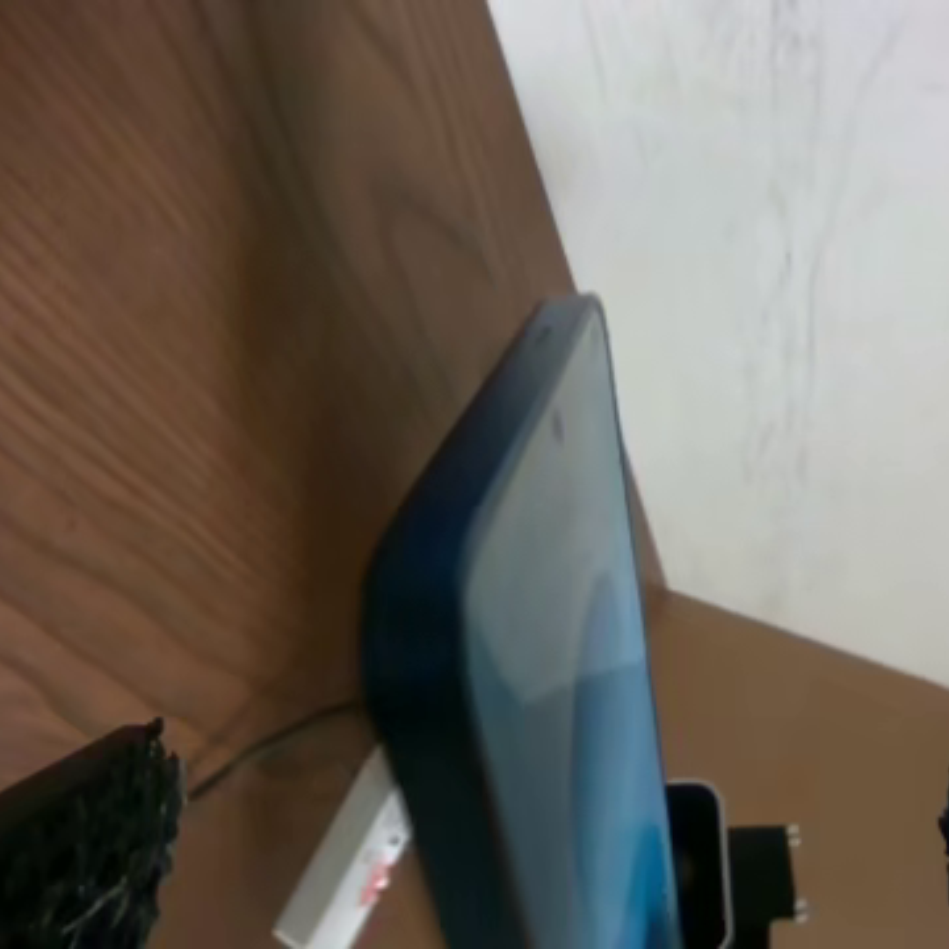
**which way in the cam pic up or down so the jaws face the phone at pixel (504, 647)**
Up.

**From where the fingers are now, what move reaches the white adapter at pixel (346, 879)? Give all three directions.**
12.5 cm to the left, 33.5 cm down, 25.4 cm forward.

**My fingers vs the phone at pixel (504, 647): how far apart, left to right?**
0.4 cm to the left.

